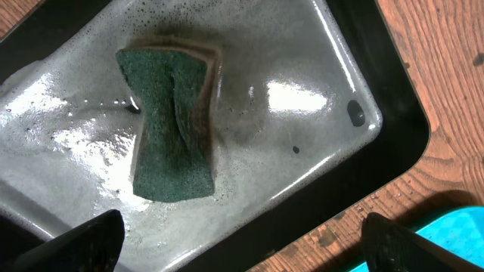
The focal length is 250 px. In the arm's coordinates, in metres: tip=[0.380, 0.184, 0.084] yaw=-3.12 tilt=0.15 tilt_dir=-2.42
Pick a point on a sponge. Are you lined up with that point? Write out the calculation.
Sponge: pixel (169, 75)
Spot straight below the gripper: (227, 143)
Gap right in the picture ≈ -0.032 m
Gap up in the picture ≈ 0.050 m
Picture right, in the arm's axes = (cos(yaw), sin(yaw)) = (cos(-3.12), sin(-3.12)) = (-1.000, -0.022)
Picture up, in the arm's axes = (-sin(yaw), cos(yaw)) = (0.022, -1.000)
Move = gap right × picture right + gap up × picture up = -0.032 × (-1.000, -0.022) + 0.050 × (0.022, -1.000) = (0.033, -0.049) m
Goal = tip + move = (0.380, 0.184) + (0.033, -0.049) = (0.413, 0.135) m
Distance to move = √(0.033² + (-0.049)²) = 0.059 m
Lined up (within 0.02 m)? 0.059 ≥ 0.02, so no
